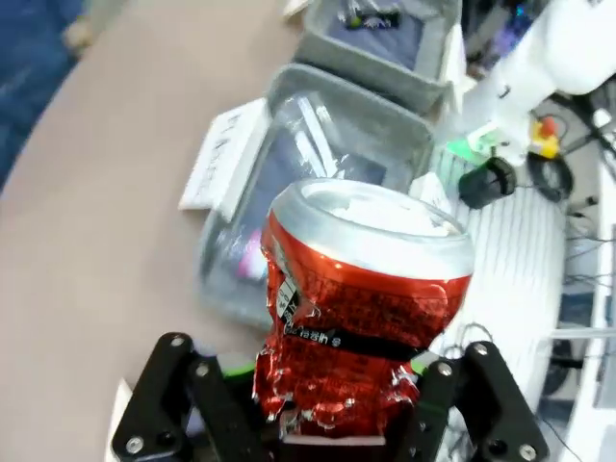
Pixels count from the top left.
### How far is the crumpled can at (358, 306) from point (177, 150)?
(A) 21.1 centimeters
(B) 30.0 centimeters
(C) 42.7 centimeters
C

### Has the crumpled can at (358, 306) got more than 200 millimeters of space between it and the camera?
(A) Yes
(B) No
B

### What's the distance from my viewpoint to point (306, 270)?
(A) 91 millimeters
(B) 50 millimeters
A

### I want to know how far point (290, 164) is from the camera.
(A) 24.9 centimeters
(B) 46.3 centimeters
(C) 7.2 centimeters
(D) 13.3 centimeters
B

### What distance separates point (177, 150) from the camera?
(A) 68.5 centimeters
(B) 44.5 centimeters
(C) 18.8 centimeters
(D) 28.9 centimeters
B

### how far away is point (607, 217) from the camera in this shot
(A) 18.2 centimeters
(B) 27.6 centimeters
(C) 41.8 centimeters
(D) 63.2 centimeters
D

